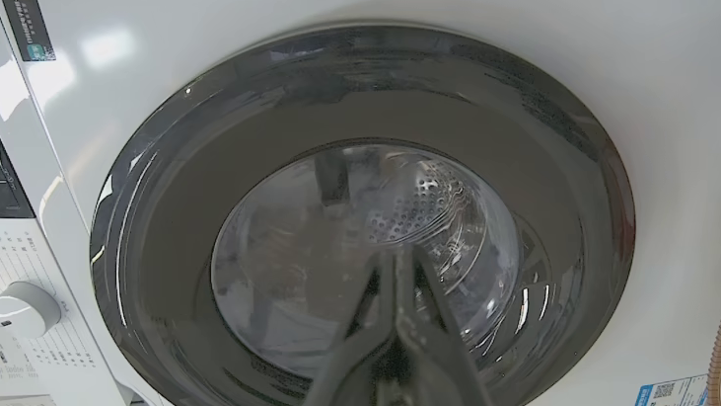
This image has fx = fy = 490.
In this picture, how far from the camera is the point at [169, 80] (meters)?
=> ~0.358 m
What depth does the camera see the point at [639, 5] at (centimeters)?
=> ~33.4 cm
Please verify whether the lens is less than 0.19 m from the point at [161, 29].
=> no
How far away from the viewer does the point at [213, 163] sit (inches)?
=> ~14.4 in
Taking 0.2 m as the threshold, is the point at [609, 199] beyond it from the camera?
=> yes
